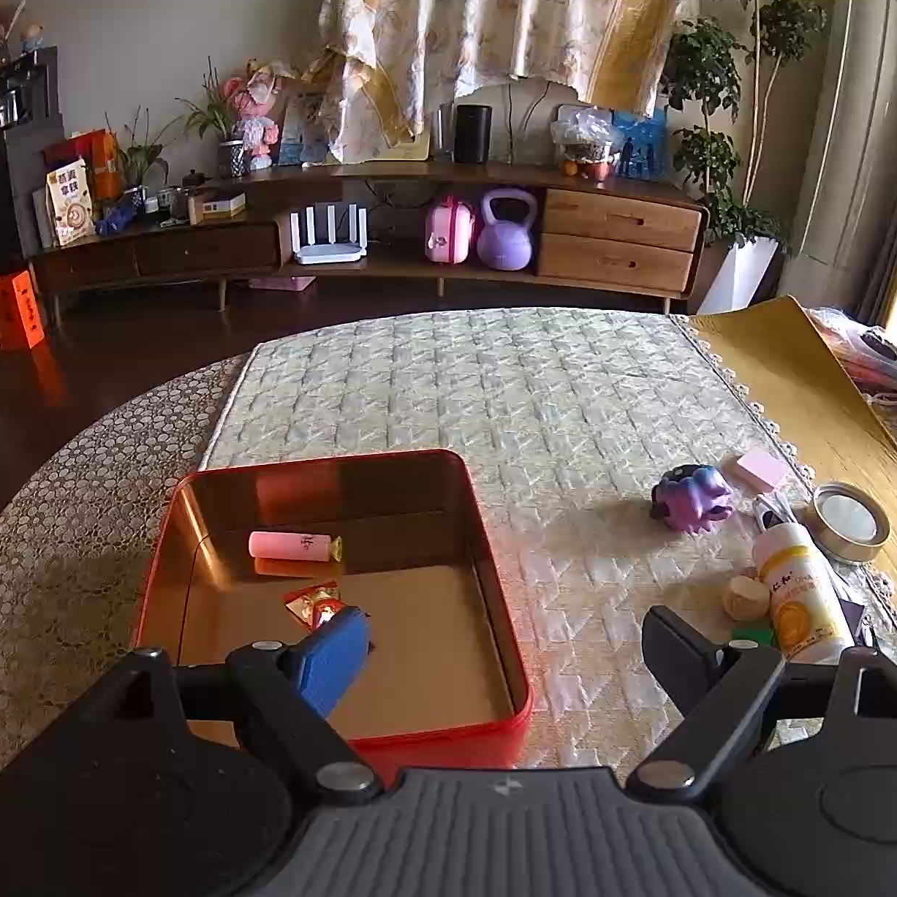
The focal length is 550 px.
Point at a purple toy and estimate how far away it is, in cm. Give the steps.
Position in the image: (692, 496)
Edges: (692, 464), (692, 534)
Size in pixels = 534 - 464 = 70 px
Real size ≈ 4.9 cm
Depth = focal length × real size / size in pixels = 550 × 4.9 / 70 = 38.5 cm
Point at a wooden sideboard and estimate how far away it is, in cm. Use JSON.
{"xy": [627, 236], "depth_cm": 155.9}
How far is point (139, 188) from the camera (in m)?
1.52
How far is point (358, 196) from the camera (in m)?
1.67
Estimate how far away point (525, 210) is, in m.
1.56
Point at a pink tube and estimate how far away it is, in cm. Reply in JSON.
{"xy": [290, 546], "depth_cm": 32.0}
